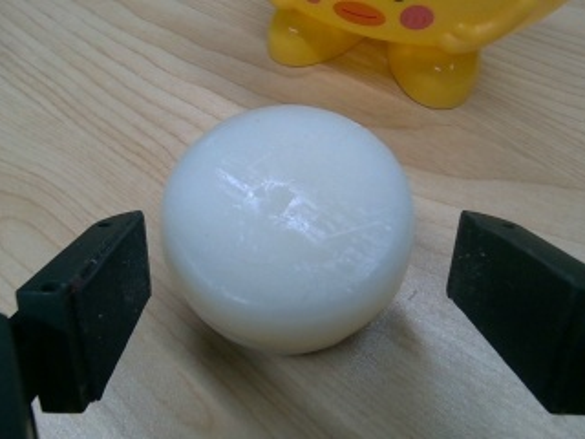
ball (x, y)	(287, 224)
